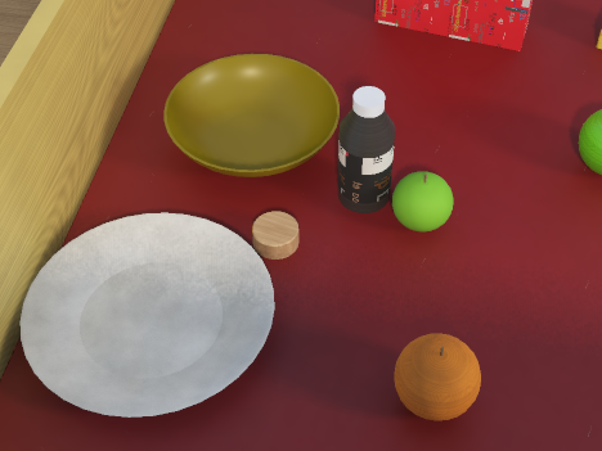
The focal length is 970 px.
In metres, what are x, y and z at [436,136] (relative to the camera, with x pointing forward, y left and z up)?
(1.056, -0.149, 0.098)

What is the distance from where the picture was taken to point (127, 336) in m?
0.885

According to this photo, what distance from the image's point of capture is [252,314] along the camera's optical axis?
88.5 centimetres

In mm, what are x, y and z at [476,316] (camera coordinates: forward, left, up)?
(898, -164, -85)

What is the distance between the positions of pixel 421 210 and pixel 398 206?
0.025 m

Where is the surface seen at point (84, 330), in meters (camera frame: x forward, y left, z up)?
(0.889, 0.195, -0.095)

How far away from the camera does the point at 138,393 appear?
2.746ft

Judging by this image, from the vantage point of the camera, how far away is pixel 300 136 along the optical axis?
1.051 meters

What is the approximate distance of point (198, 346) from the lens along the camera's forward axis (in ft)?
2.875

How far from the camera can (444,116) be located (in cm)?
107.8

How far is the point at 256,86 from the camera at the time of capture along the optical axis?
42.91 inches

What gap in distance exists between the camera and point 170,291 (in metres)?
0.917

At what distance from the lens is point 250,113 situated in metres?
1.077
